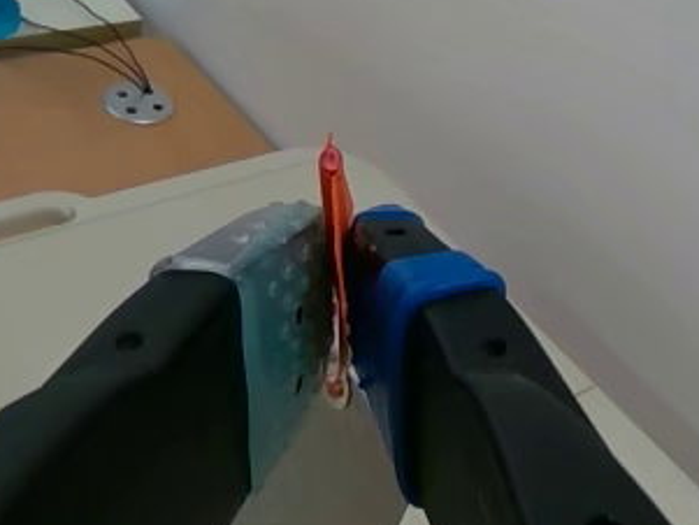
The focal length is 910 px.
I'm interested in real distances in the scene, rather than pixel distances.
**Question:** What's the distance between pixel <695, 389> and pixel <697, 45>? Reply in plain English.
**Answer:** distance from pixel <695, 389> to pixel <697, 45> is roughly 0.260 m

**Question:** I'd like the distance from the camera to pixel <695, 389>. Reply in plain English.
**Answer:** By my estimate, pixel <695, 389> is 0.677 m from the camera.

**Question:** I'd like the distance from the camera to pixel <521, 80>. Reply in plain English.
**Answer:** The z-distance from the camera to pixel <521, 80> is 0.715 m.

